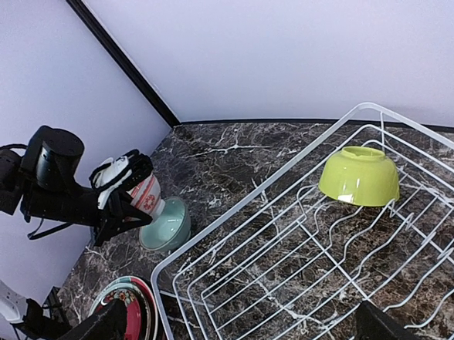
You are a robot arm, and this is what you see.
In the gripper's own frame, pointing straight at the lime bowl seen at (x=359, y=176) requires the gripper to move down.
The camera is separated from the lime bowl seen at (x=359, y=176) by 11.3 inches.
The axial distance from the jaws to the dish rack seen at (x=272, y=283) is 8.4 inches.
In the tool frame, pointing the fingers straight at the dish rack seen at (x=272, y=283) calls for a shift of 1.9 inches to the right and 8.1 inches down.
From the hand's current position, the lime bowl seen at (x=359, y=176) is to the right.
